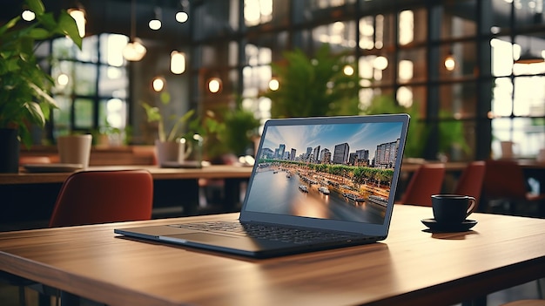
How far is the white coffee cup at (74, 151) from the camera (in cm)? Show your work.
Edge pixels: (57, 148), (91, 148)
Physical span ≈ 15.8 cm
Apparent span = 91 - 57 = 34 px
Focal length ≈ 650 px
Depth = focal length × physical span / apparent span = 650 × 15.8 / 34 = 302.1 cm
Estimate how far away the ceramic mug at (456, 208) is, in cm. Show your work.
Edge pixels: (431, 202), (476, 204)
Physical span ≈ 9.6 cm
Apparent span = √((476 - 431)² + (204 - 202)²) = 45 px
Depth = focal length × physical span / apparent span = 650 × 9.6 / 45 = 138.7 cm
